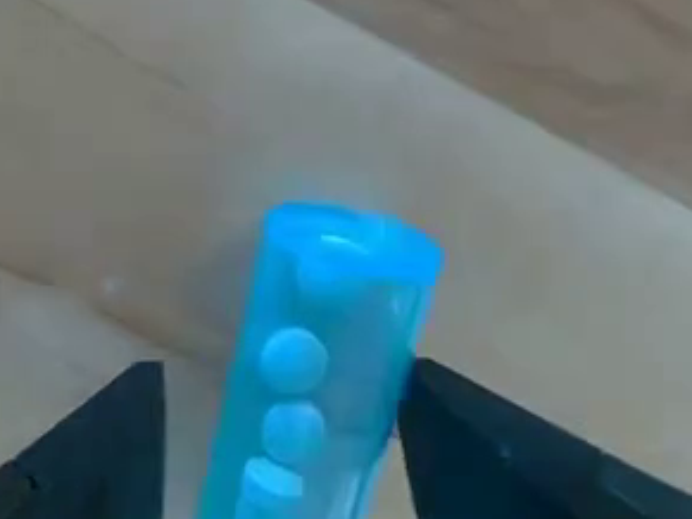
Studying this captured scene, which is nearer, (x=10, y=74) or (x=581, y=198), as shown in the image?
(x=10, y=74)

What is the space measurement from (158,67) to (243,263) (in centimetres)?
3.0

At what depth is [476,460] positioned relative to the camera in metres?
0.08

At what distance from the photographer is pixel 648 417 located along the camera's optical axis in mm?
143

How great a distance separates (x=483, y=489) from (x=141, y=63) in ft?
0.21

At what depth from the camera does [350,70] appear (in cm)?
10.4

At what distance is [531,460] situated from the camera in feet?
0.26

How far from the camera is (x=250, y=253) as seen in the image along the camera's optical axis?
110 millimetres

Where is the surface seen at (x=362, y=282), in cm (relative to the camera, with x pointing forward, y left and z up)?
(9.9, -0.2, -0.3)

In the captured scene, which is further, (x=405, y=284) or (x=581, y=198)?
(x=581, y=198)

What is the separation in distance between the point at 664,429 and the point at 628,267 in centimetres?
3.5

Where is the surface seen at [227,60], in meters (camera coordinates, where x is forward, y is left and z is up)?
(0.098, 0.016, 0.026)

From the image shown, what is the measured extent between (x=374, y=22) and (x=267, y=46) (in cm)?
1.4

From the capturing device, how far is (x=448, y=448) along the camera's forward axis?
0.09 meters

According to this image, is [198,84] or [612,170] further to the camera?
[612,170]

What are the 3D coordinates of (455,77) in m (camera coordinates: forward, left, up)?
(0.108, -0.014, 0.025)

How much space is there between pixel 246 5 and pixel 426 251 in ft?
0.13

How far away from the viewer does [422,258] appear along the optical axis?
10.3cm

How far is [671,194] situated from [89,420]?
9.3 cm

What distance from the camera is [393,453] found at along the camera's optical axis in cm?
13.3

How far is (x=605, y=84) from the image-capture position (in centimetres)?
11.5
